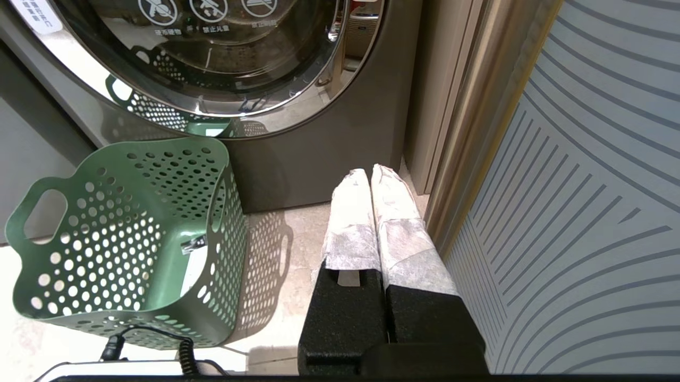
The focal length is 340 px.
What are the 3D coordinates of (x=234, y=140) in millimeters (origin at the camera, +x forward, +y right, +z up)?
(710, -225, 106)

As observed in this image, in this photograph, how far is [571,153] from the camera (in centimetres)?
23.2

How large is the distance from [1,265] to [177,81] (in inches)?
30.15

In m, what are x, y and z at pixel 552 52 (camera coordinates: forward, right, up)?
(0.235, 0.145, 0.097)

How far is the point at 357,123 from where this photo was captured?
731 mm

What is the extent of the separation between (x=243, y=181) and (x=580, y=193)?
28.51 inches

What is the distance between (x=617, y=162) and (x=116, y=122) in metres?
0.766

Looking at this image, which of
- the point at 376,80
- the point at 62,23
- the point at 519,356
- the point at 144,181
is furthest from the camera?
the point at 144,181

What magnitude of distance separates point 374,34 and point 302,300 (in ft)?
1.911

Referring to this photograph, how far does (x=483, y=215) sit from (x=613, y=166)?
0.584ft

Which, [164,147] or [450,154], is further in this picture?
[164,147]

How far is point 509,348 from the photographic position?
35.6 cm

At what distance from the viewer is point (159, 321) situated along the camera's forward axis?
0.536 meters

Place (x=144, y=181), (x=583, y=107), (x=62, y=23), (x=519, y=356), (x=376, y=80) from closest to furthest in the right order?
(x=583, y=107), (x=519, y=356), (x=62, y=23), (x=376, y=80), (x=144, y=181)

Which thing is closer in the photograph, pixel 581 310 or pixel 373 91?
pixel 581 310

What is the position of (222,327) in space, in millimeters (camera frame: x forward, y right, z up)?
(705, -248, -279)

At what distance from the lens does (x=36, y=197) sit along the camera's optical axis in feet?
1.880

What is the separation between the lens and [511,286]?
13.21 inches

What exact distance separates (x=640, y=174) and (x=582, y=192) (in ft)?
0.145

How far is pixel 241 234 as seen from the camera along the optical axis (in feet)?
2.657

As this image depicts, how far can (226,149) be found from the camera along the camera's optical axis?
710mm

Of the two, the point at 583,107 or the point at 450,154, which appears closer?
the point at 583,107

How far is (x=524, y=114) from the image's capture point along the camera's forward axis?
0.906 feet
